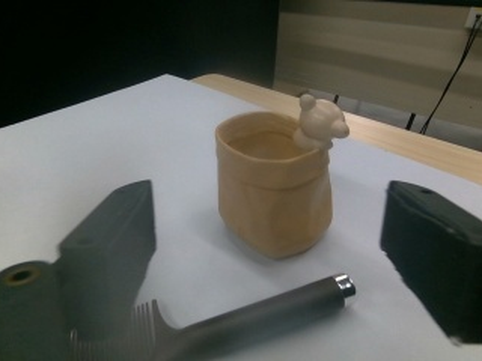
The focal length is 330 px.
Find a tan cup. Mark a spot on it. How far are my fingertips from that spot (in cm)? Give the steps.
Where the fingertips would meet: pixel (264, 205), depth ≈ 11.2 cm
Tan cup: pixel (273, 179), depth ≈ 19.2 cm
Ahead = object depth - fingertip depth = 19.2 - 11.2 = 8.0 cm
Right of the fingertips ≈ 1.2 cm
Down from the fingertips ≈ -0.9 cm
Distance = sqrt(ahead^2 + right^2 + down^2) = sqrt(8.0^2 + 1.2^2 + (-0.9)^2) = 8.1 cm
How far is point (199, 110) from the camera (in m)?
0.443
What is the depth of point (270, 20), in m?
1.211
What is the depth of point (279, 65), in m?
1.752
